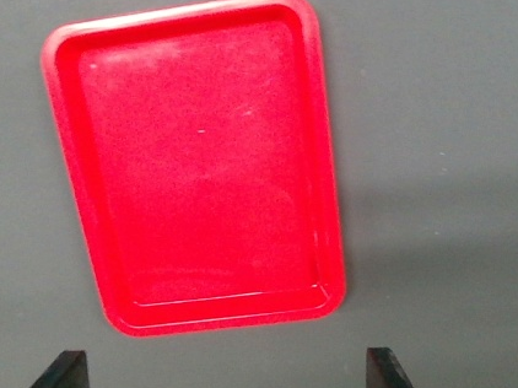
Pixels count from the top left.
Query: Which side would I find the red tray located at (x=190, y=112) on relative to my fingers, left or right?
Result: left
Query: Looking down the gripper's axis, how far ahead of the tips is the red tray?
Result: around 13.1 inches
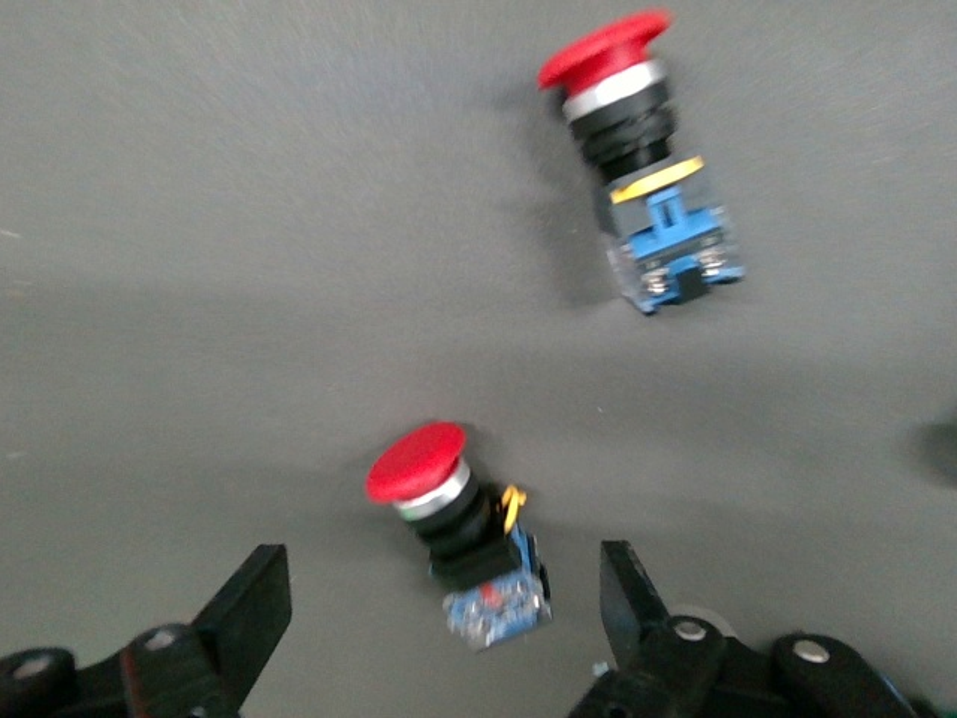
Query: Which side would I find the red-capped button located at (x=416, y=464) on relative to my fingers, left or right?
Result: left
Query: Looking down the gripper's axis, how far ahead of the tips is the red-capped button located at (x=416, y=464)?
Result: around 1.2 inches
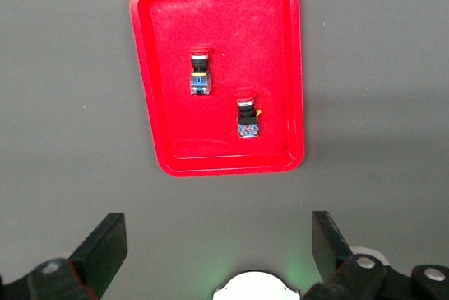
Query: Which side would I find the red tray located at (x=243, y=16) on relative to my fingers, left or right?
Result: right
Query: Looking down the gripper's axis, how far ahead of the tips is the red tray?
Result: around 14.6 inches
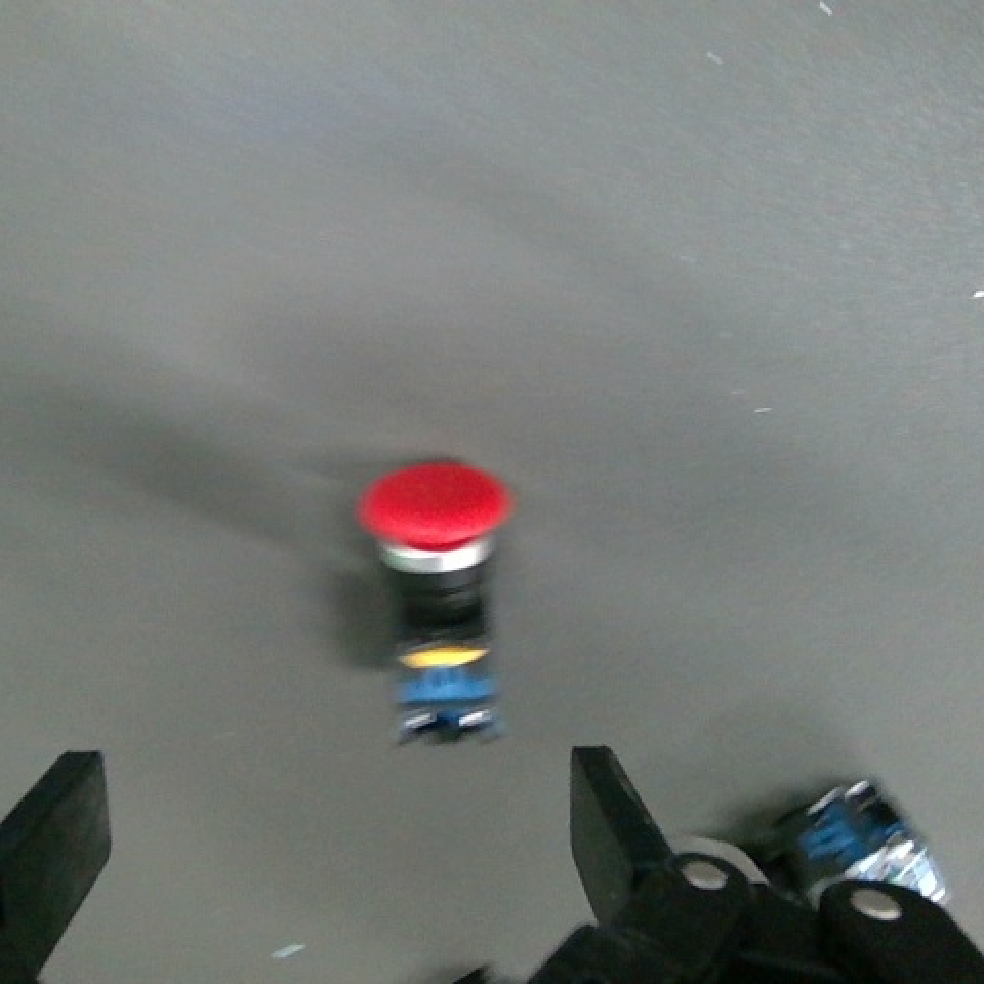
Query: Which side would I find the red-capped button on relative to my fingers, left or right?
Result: right
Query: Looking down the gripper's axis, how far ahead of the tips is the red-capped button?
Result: around 1.9 inches
